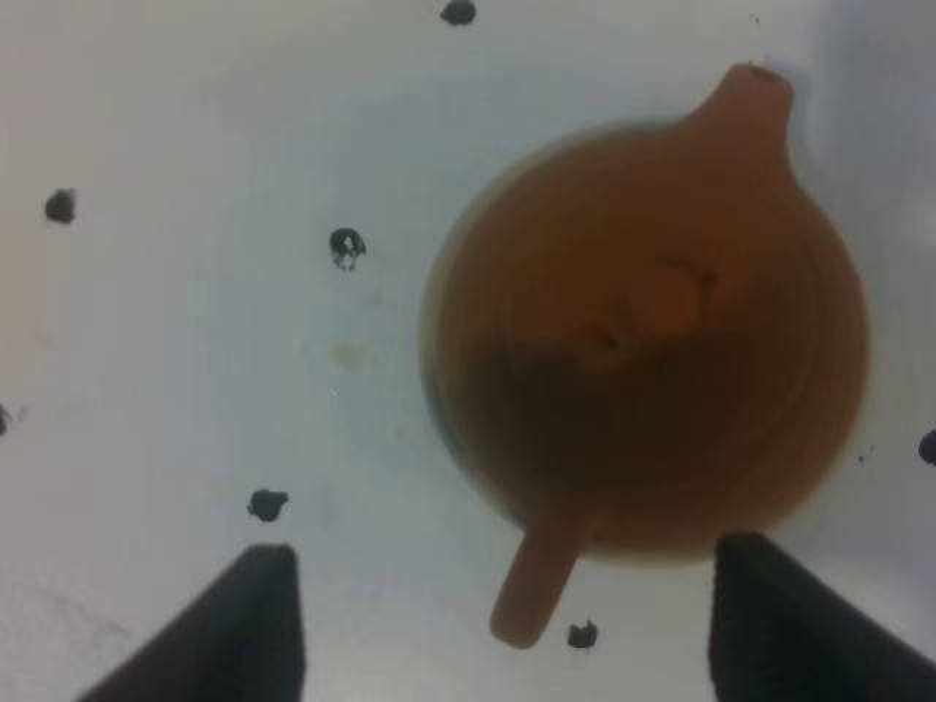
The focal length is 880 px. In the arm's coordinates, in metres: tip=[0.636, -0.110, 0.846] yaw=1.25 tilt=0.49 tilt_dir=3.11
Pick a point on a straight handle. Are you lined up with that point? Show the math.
Straight handle: at (536, 587)
Going straight down, the gripper lands at: (527, 535)
Offset right in the picture ≈ 0.002 m
Offset up in the picture ≈ -0.009 m
Picture right, in the arm's axes = (cos(yaw), sin(yaw)) = (cos(1.25), sin(1.25)) = (0.315, 0.949)
Picture up, in the arm's axes = (-sin(yaw), cos(yaw)) = (-0.949, 0.315)
Move = offset right · picture right + offset up · picture up = 0.002 · (0.315, 0.949) + (-0.009) · (-0.949, 0.315) = (0.009, -0.001) m
New position = tip + move = (0.636, -0.110) + (0.009, -0.001) = (0.645, -0.111) m
Distance to move = √(0.009² + (-0.001)²) = 0.009 m
Lined up (within 0.02 m)? 0.009 < 0.02, so yes
